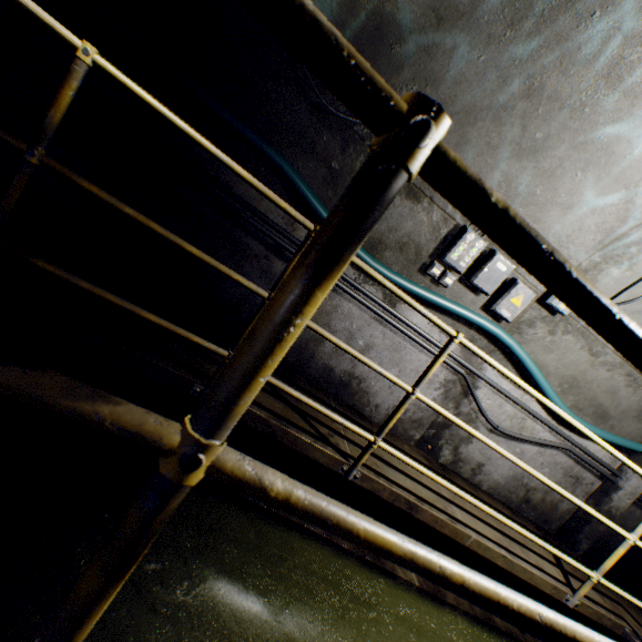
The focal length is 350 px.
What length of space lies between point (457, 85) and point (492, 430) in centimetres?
368

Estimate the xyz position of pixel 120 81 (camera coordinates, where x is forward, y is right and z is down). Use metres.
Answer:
(1.63, -0.92, -1.09)

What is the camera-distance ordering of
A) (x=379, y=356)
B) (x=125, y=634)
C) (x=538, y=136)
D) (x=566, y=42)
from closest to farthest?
(x=125, y=634), (x=566, y=42), (x=538, y=136), (x=379, y=356)

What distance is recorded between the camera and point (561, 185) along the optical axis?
335cm

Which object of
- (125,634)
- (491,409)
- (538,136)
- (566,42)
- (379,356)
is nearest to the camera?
(125,634)

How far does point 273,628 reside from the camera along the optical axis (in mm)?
2230

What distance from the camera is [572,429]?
175 inches

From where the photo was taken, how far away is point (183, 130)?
1772 mm

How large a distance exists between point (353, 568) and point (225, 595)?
1222mm

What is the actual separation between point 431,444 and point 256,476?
4246 mm

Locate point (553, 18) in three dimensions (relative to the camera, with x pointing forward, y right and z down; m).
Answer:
(2.59, 1.64, -2.14)

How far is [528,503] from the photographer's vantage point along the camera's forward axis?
4637 mm

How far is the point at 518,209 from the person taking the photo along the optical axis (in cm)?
354

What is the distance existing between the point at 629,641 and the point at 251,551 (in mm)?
3637

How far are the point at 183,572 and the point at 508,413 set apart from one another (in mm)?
3814

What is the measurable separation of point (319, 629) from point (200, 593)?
3.06 feet

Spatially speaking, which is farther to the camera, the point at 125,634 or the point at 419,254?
the point at 419,254

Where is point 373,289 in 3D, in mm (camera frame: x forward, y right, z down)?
(3791, 551, -326)

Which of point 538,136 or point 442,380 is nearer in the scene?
point 538,136

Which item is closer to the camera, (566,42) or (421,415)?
(566,42)

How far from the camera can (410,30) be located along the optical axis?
9.30ft

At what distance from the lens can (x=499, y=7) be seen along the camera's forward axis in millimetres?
2640

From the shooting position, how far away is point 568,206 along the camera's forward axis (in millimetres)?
3447
